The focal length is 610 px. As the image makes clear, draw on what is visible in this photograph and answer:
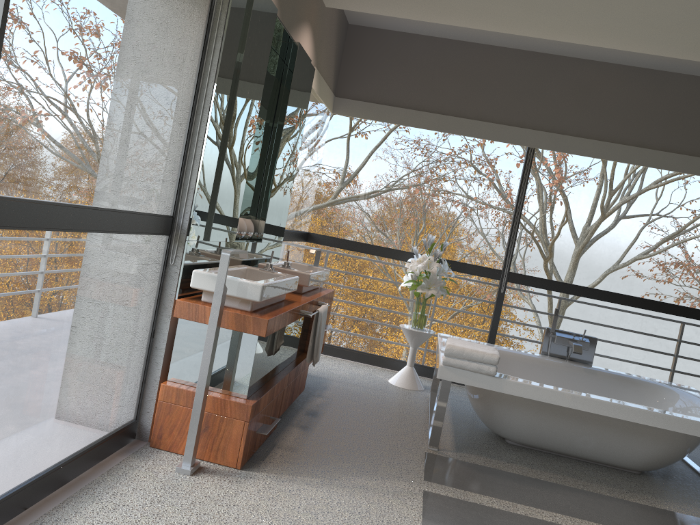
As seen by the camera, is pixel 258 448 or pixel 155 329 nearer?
pixel 155 329

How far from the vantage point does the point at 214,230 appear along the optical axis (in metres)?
3.11

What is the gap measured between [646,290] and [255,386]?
5.24 metres

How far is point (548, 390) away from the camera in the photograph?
3.47 metres

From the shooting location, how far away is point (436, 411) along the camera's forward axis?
356 cm

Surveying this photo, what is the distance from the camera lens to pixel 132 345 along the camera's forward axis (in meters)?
4.85

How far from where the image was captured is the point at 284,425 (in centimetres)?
349

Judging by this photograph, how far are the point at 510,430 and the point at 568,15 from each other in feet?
8.76

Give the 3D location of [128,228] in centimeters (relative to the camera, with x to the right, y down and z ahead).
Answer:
(-89, -11, 244)

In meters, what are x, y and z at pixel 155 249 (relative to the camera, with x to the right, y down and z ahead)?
(-1.67, -0.06, 5.21)

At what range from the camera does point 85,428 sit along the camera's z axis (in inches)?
185

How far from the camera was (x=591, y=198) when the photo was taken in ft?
22.5

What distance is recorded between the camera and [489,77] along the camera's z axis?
17.4 feet

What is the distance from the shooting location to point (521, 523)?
2.79 meters

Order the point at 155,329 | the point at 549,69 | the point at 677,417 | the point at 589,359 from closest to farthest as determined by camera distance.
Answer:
the point at 155,329 → the point at 677,417 → the point at 589,359 → the point at 549,69

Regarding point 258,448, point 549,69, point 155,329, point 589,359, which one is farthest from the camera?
point 549,69

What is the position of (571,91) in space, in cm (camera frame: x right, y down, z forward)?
(191, -142, 522)

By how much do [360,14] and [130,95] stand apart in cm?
216

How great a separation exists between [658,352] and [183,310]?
7249mm

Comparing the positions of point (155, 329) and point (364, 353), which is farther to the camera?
point (364, 353)

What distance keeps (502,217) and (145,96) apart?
62.1 feet

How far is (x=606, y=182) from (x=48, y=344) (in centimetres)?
1494

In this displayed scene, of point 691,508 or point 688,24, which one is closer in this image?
point 691,508
